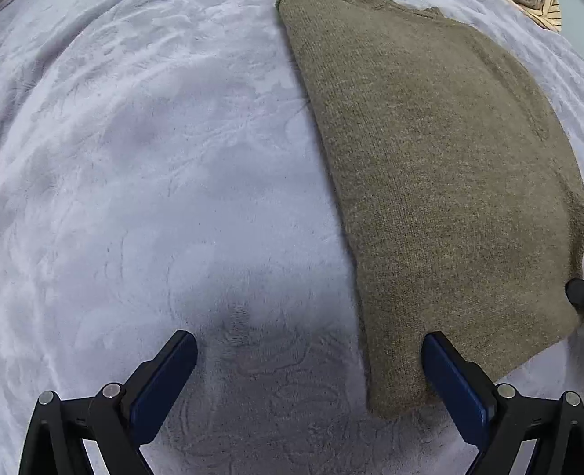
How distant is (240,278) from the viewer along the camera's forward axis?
0.395 ft

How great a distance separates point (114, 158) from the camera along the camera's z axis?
5.22 inches

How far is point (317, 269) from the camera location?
0.122 m

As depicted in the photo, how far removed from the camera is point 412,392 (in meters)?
0.101

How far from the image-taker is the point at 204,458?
0.324 feet

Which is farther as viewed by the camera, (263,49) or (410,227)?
(263,49)

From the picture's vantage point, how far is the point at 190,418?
0.342 feet

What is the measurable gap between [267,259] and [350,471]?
11.8 centimetres

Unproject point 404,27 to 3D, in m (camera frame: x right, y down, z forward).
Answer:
(0.080, -0.157, 0.145)

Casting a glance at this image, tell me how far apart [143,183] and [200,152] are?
3.6cm

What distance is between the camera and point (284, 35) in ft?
0.515

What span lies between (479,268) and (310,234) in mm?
88

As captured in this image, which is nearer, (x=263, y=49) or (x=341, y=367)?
(x=341, y=367)

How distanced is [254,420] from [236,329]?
0.149 ft

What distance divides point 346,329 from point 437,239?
0.195 feet

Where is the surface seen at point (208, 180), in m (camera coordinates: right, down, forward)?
(-0.042, -0.029, 0.131)

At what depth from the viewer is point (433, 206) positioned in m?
0.116

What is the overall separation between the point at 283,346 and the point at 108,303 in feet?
0.306

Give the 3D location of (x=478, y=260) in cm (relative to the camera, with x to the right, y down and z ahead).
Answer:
(9.3, 1.1, 11.3)

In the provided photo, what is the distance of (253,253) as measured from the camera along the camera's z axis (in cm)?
12.3

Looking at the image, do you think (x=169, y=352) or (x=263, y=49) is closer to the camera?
(x=169, y=352)
